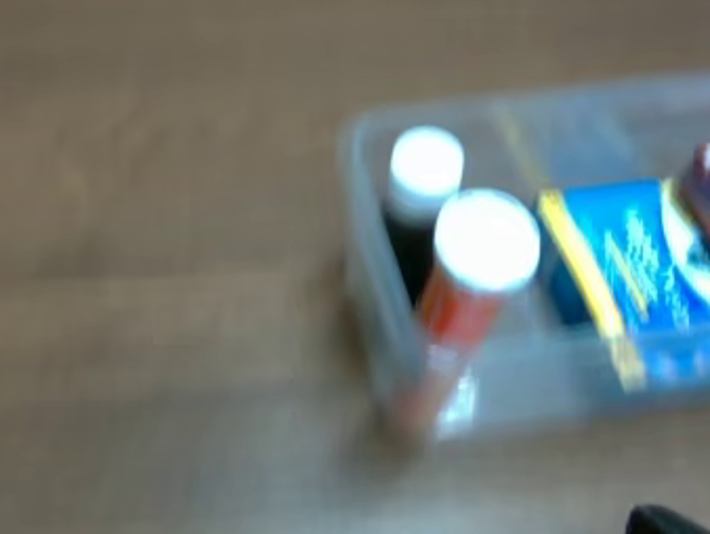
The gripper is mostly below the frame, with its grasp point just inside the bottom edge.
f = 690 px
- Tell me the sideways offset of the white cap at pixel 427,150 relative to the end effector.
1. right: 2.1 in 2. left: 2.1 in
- 1. right: 2.1 in
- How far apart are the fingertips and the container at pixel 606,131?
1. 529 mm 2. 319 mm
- 2. 319 mm
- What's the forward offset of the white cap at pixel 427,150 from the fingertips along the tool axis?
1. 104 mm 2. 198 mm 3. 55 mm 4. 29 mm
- 2. 198 mm
